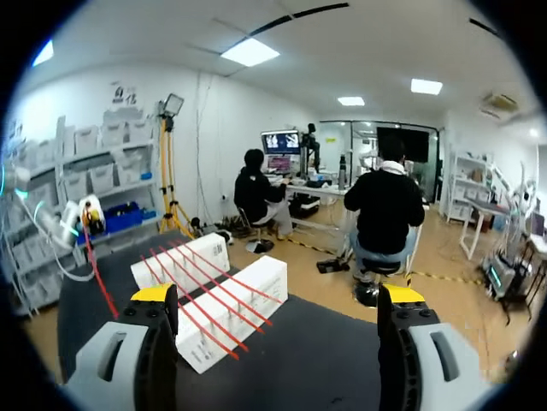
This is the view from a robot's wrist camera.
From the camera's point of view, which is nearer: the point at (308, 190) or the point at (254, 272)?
point at (254, 272)
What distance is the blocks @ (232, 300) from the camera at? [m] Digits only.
0.27
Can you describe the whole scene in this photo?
A gripper with yellow-topped jaws faces a dark table holding long white boxes with thin red strips or sticks lying across them. Behind it is a bright workshop or lab where two people in dark tops sit facing away from the camera near desks and a screen. Shelves of bins stand along the left wall, and more equipment is on the right.
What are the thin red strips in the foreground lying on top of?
The long white boxes
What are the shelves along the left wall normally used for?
Storing things
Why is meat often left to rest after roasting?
Resting helps the meat keep more of its juices when it is cut.
